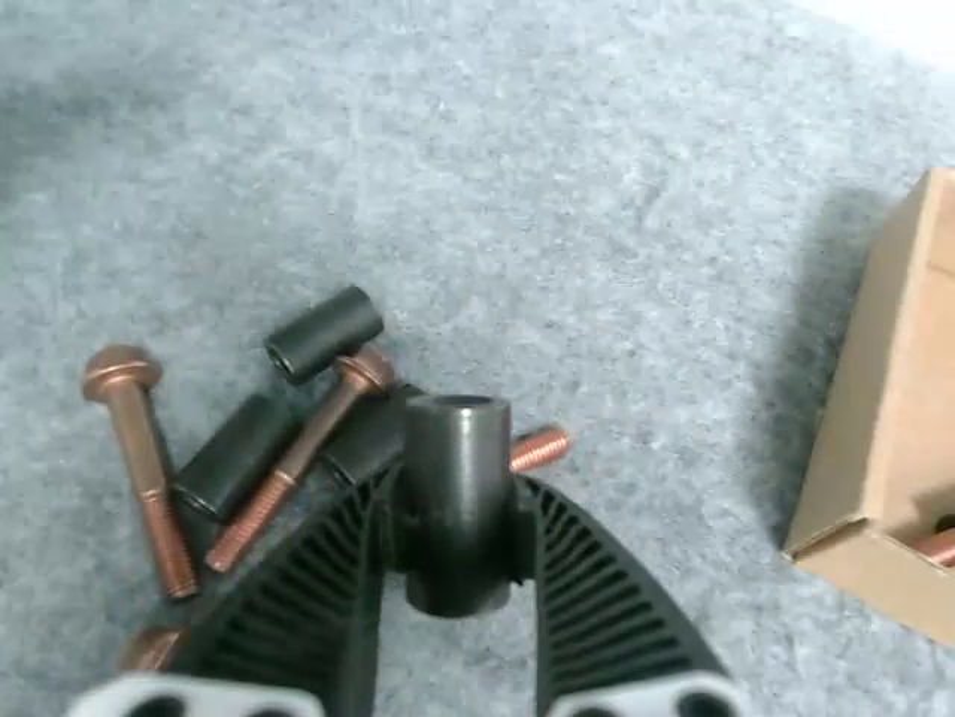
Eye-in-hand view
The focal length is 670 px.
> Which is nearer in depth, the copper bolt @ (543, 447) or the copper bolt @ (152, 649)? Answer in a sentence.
The nearer one is the copper bolt @ (152, 649).
